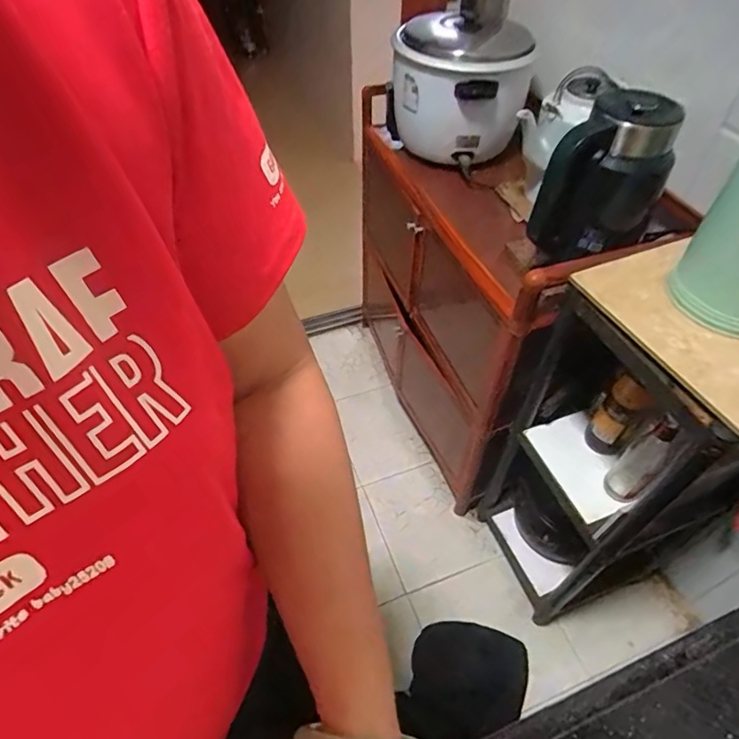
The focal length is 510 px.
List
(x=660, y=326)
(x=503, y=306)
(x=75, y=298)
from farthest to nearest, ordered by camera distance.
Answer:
(x=503, y=306) → (x=660, y=326) → (x=75, y=298)

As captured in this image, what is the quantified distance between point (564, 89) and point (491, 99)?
13.0cm

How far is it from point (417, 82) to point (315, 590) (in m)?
1.004

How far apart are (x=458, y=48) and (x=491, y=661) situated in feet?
4.127

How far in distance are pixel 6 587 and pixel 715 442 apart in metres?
0.665

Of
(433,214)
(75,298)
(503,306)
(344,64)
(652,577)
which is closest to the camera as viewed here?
(75,298)

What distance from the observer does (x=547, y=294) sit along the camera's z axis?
2.747 ft

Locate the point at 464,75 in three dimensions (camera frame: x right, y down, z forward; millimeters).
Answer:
(183, -569, 980)

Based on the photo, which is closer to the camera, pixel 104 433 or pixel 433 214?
pixel 104 433

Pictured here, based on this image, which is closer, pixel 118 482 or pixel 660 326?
pixel 118 482

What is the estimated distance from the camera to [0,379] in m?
0.149

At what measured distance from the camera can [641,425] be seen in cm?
81.0

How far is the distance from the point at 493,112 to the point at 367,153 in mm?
402

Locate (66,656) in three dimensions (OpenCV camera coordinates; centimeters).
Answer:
(-11.5, 10.9, 19.2)

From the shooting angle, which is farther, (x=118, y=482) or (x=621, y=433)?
(x=621, y=433)

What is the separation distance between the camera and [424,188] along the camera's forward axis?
1.080 meters

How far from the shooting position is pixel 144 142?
0.172 meters

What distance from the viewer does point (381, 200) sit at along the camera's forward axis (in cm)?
126.5

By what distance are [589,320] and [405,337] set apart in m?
0.636

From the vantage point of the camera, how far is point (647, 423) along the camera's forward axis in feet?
2.595

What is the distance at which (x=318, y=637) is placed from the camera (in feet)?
0.922

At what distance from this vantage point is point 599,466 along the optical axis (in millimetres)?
917

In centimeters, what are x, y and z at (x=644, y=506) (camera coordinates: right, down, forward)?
(40.9, 20.4, 75.5)
